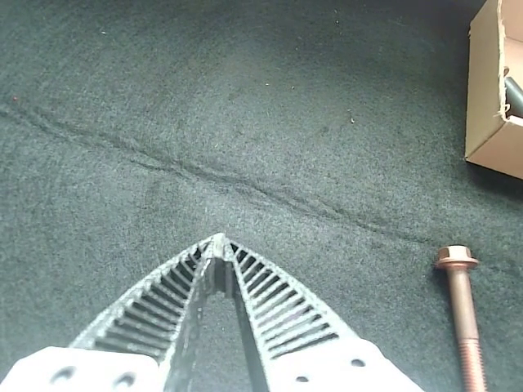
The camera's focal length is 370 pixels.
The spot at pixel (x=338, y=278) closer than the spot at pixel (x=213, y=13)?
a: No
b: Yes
b
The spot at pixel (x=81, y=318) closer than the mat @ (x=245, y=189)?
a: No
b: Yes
b
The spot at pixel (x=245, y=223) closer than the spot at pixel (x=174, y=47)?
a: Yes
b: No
a
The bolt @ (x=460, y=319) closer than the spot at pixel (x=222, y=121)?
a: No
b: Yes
b
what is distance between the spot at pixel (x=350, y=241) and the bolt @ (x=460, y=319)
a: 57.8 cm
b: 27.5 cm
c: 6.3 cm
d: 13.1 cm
c
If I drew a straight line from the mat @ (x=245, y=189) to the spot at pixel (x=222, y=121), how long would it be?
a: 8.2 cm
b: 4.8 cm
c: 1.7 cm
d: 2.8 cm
b
